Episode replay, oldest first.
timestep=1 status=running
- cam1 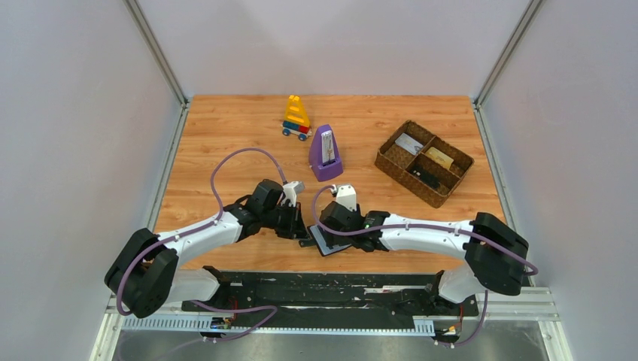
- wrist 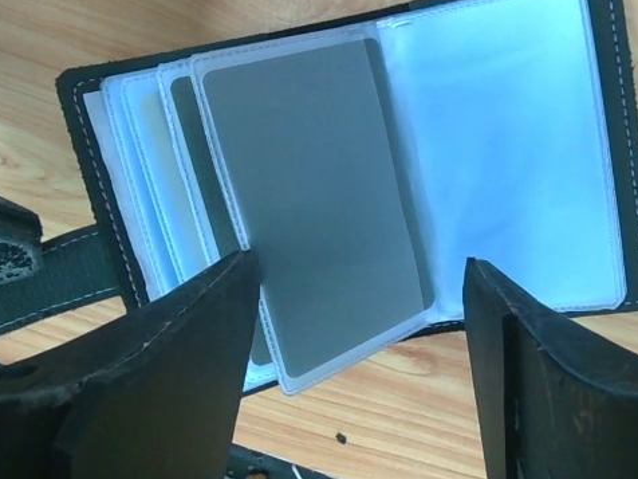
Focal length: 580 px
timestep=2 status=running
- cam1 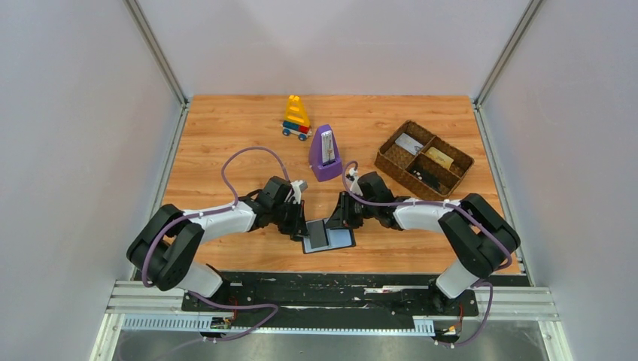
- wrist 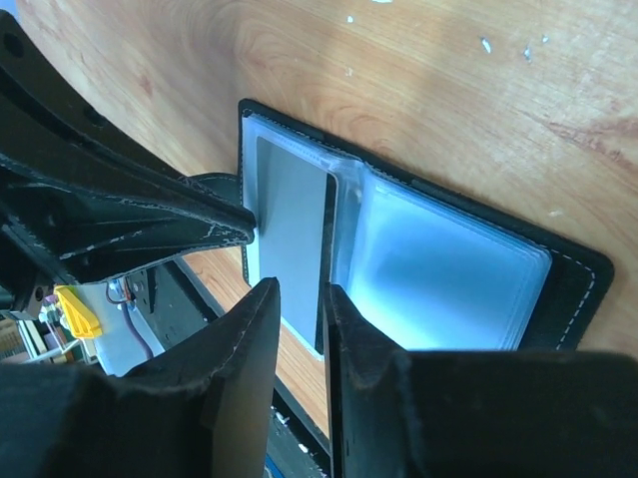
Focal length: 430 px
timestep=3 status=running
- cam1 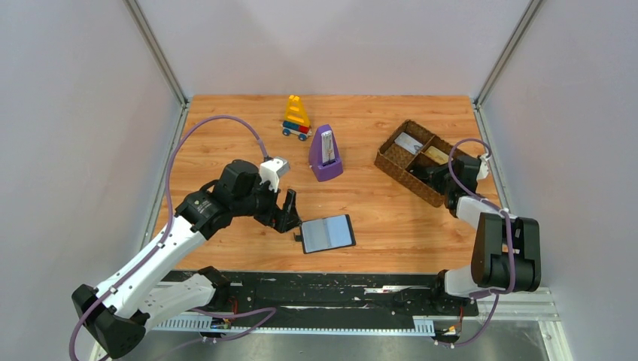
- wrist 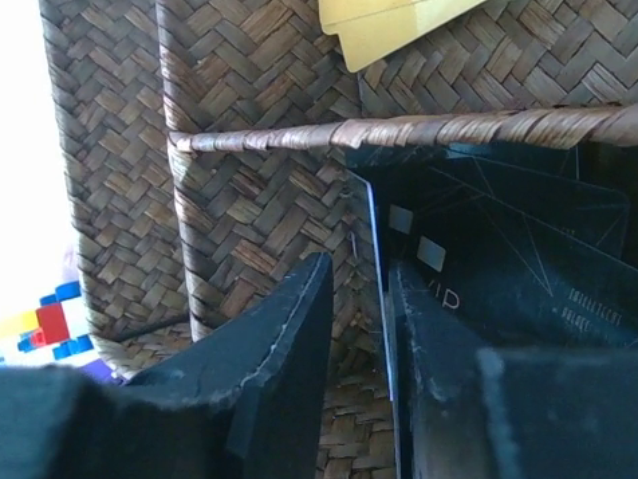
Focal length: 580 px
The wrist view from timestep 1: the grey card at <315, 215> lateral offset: left by 1.2 cm
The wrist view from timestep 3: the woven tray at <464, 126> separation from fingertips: 6.4 cm
